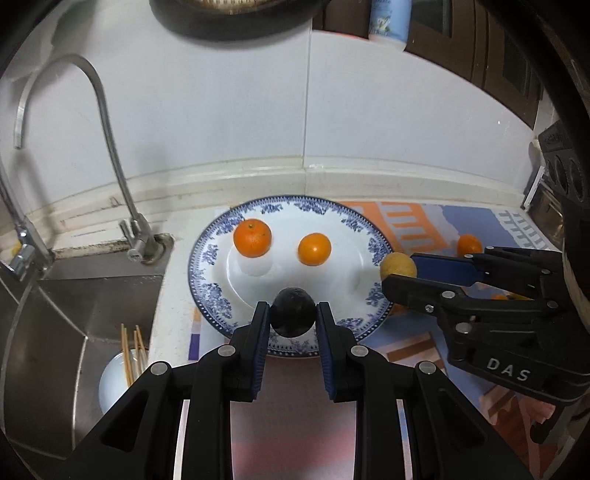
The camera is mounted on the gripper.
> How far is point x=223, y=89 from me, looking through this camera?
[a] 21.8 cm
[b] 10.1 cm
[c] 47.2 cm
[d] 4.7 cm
a
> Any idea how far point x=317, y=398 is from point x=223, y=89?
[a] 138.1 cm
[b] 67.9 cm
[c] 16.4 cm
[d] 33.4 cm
d
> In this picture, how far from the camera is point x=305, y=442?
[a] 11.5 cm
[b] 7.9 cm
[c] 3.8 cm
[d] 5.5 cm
a
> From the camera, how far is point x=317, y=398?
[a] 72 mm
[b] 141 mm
b
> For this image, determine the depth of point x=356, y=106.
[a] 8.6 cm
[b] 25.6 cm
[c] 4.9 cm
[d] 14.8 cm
b
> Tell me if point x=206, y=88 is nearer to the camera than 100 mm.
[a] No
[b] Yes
a
